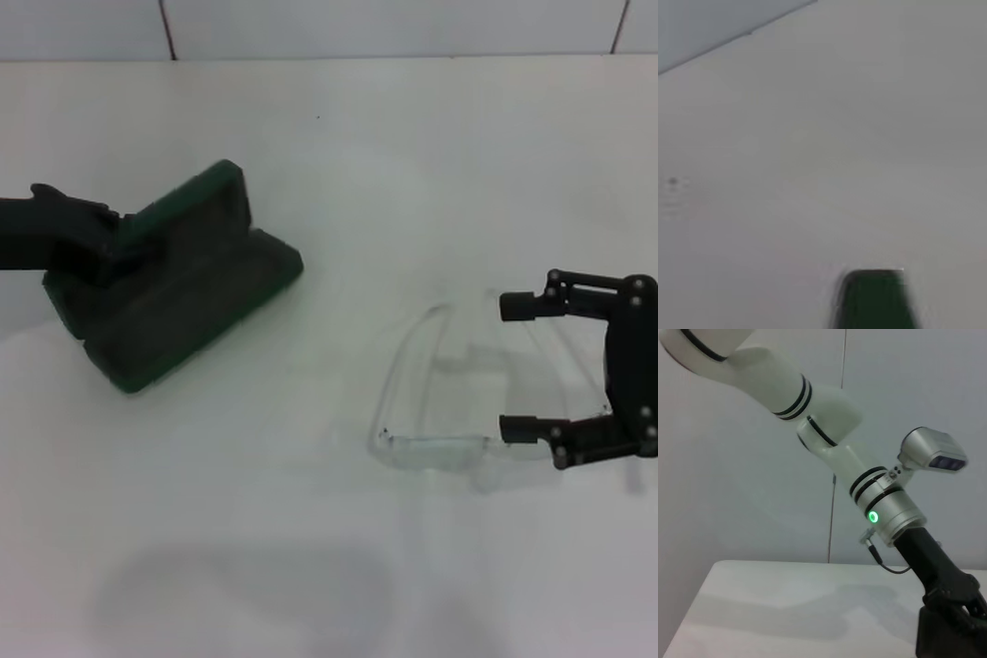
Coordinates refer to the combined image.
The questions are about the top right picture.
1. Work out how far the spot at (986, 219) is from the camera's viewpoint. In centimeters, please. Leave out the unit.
53.6
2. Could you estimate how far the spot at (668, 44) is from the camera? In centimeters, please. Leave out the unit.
60.1
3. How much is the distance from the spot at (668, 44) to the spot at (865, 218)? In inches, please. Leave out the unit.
8.0
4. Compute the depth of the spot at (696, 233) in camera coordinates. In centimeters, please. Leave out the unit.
49.9
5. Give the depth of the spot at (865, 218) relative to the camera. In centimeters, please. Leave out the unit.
52.4
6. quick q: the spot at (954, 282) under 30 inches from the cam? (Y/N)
Y
